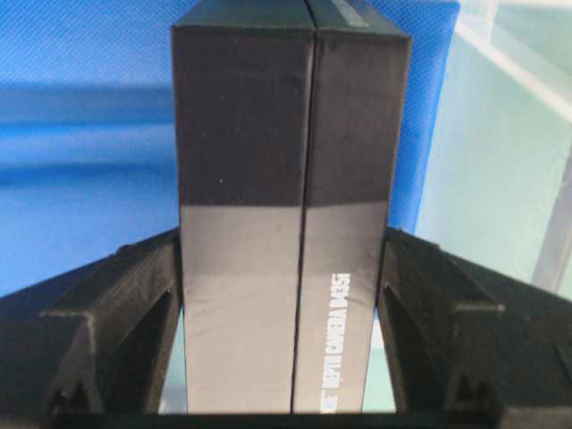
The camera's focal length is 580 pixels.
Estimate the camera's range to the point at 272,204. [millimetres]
Around 134 mm.
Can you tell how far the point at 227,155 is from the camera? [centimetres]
12.8 cm, roughly.
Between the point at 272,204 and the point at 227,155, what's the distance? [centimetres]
I'd say 1.6 cm.
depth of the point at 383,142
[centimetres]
The depth is 12.9 cm.
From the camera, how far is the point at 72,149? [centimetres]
I'd estimate 22.9 cm.
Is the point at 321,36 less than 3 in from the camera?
No.
